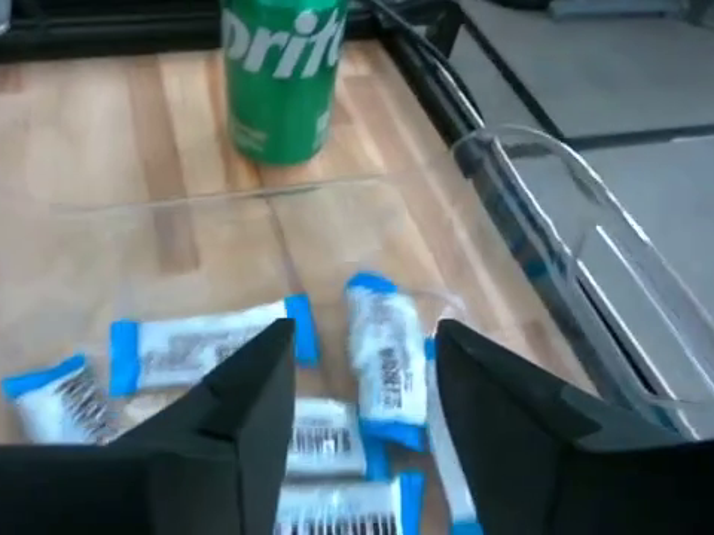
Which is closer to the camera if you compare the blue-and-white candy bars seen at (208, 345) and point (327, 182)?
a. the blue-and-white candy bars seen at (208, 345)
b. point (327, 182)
a.
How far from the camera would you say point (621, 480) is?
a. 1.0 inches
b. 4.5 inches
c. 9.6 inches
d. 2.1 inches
d.
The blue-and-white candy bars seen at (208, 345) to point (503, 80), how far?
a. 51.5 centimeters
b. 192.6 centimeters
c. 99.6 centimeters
b.
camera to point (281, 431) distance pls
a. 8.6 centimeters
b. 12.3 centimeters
a.
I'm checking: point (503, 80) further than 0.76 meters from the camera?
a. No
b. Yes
b.
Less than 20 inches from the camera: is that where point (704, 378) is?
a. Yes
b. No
a.
